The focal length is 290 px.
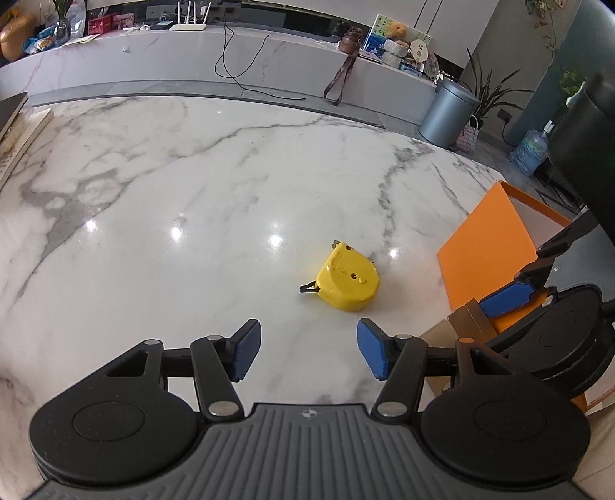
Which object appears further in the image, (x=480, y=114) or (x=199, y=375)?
(x=480, y=114)

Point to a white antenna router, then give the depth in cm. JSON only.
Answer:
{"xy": [188, 26], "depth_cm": 107.7}

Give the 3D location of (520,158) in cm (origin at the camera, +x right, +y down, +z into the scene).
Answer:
(184.2, -86.3, 189.4)

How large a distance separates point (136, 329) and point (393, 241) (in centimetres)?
28.5

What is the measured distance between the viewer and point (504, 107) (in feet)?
5.497

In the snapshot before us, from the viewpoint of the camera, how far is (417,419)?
5.6cm

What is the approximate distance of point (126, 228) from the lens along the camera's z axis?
24.6 centimetres

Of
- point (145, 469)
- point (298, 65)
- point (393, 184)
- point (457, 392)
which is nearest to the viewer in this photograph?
point (145, 469)

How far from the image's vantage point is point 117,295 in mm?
207

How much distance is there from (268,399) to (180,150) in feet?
1.021

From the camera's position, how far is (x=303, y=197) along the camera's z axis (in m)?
0.333

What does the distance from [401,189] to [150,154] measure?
352 mm

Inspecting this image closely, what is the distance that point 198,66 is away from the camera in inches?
48.49

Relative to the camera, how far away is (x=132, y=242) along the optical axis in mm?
240

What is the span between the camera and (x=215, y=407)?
0.199 feet

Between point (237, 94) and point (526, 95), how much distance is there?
2176mm

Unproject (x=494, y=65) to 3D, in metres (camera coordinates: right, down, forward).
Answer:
(1.321, -1.369, 1.378)

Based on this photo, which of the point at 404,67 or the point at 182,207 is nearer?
the point at 182,207
